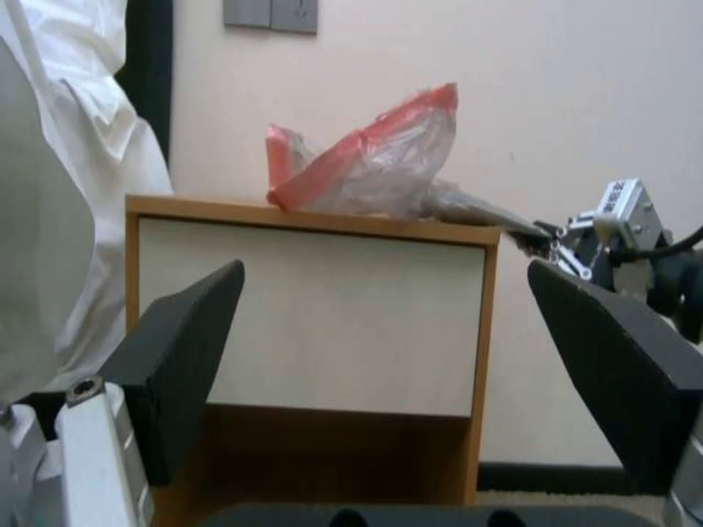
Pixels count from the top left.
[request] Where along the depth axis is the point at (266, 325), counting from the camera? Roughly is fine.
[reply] 380 millimetres
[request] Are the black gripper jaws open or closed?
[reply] The black gripper jaws are open.
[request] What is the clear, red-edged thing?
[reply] It is a crumpled plastic bag.
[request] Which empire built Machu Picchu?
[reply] The Inca Empire built Machu Picchu.
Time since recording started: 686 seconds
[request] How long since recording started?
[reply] 686 seconds.
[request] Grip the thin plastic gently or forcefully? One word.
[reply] Gently.
